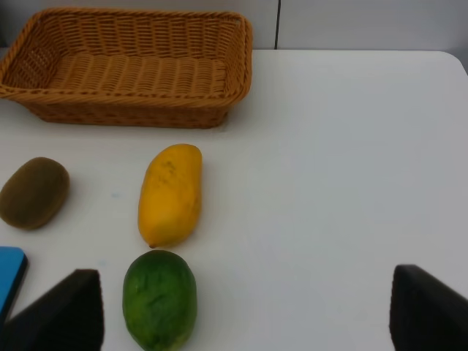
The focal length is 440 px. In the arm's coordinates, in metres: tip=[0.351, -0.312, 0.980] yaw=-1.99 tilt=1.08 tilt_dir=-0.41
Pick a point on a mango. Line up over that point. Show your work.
Mango: at (170, 193)
Going straight down, the gripper lands: below the picture
Gap right in the picture ≈ -0.066 m
Gap up in the picture ≈ 0.196 m
Picture right, in the arm's axes = (cos(yaw), sin(yaw)) = (cos(-1.99), sin(-1.99)) = (-0.407, -0.913)
Picture up, in the arm's axes = (-sin(yaw), cos(yaw)) = (0.913, -0.407)
Move = gap right × picture right + gap up × picture up = -0.066 × (-0.407, -0.913) + 0.196 × (0.913, -0.407) = (0.206, -0.020) m
Goal = tip + move = (0.351, -0.312) + (0.206, -0.020) = (0.557, -0.332) m
Length of the move = √(0.206² + (-0.020)²) = 0.207 m
Lined up before moving (within 0.02 m)? 0.207 ≥ 0.02, so no
